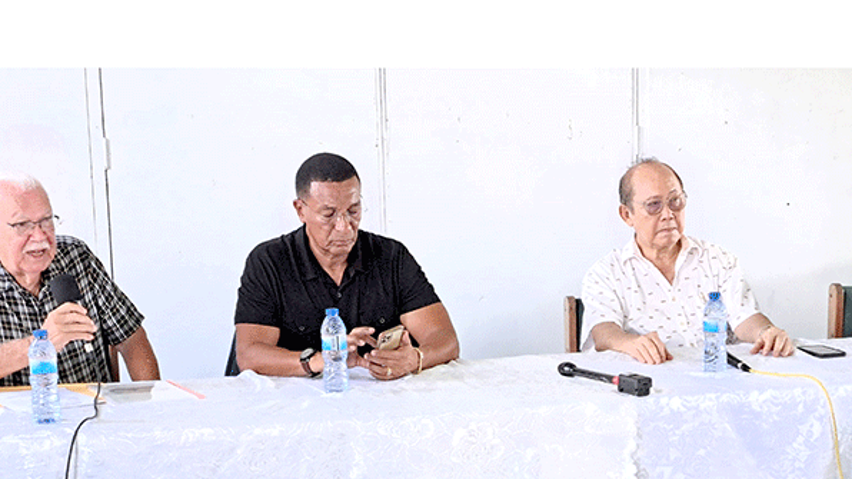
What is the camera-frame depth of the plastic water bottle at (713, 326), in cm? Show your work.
Edge pixels: (715, 291), (715, 372)
True size parallel to the image plane ≈ 21.1 cm
Size in pixels = 372 - 291 = 81 px
Focal length ≈ 900 px
Distance from the camera = focal length * true size / size in pixels = 900 * 21.1 / 81 = 234.4 cm
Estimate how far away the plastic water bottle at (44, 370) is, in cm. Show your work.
Edge pixels: (41, 329), (47, 423)
True size parallel to the image plane ≈ 20.9 cm
Size in pixels = sqrt((47 - 41)^2 + (423 - 329)^2) = 94 px
Distance from the camera = focal length * true size / size in pixels = 900 * 20.9 / 94 = 200.1 cm
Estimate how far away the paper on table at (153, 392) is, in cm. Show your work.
Edge pixels: (104, 399), (203, 394)
True size parallel to the image plane ≈ 24.3 cm
Size in pixels = sqrt((203 - 104)^2 + (399 - 394)^2) = 99 px
Distance from the camera = focal length * true size / size in pixels = 900 * 24.3 / 99 = 220.9 cm
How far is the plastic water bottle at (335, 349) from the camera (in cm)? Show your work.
Edge pixels: (332, 307), (336, 392)
True size parallel to the image plane ≈ 21.0 cm
Size in pixels = sqrt((336 - 332)^2 + (392 - 307)^2) = 85 px
Distance from the camera = focal length * true size / size in pixels = 900 * 21.0 / 85 = 222.4 cm
